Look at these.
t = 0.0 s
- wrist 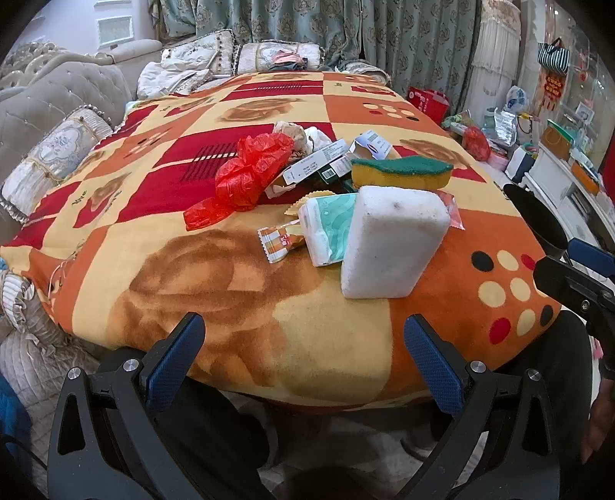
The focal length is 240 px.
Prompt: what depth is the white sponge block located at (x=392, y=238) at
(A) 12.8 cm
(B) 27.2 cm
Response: A

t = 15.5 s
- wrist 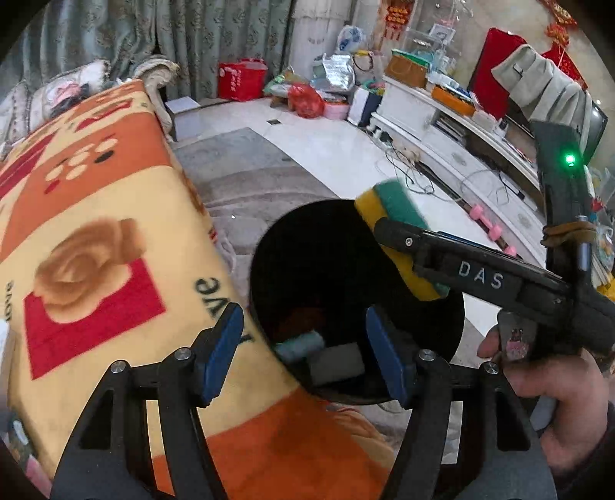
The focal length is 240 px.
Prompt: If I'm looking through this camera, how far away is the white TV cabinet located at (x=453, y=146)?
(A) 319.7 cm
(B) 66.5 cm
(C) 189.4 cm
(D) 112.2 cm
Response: D

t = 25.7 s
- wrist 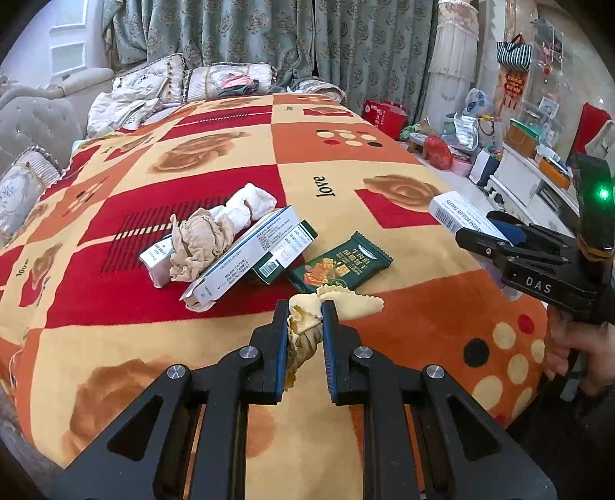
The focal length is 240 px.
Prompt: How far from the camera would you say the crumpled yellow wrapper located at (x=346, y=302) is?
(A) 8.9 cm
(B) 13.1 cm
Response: B

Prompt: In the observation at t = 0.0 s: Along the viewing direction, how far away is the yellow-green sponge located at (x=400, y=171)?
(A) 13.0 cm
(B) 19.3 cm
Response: B

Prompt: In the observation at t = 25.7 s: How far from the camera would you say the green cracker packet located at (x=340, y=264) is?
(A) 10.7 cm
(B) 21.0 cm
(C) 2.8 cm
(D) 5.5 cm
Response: B

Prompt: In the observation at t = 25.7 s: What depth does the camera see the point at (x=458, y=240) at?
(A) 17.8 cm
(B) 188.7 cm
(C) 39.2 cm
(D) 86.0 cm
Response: A

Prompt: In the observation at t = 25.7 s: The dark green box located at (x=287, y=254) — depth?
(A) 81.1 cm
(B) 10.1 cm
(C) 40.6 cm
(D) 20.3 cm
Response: D

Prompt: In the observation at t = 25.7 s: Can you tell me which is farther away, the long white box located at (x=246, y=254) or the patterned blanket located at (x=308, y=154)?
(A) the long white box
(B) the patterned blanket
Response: B

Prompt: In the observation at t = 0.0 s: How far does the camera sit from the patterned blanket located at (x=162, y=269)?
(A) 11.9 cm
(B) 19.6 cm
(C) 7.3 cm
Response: B

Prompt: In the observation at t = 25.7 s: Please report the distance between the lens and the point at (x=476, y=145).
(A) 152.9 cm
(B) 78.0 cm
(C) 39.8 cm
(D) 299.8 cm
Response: A

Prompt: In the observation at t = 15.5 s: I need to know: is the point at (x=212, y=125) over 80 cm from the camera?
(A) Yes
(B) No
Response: A

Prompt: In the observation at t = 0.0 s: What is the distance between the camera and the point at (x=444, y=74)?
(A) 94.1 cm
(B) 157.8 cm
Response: B

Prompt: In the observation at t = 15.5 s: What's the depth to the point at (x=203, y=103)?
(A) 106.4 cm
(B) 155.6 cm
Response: B

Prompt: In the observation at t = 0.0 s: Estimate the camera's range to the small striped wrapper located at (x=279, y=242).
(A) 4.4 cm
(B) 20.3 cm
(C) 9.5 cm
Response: B

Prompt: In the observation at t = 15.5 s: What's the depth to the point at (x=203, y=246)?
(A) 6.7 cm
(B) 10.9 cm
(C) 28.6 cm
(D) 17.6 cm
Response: D

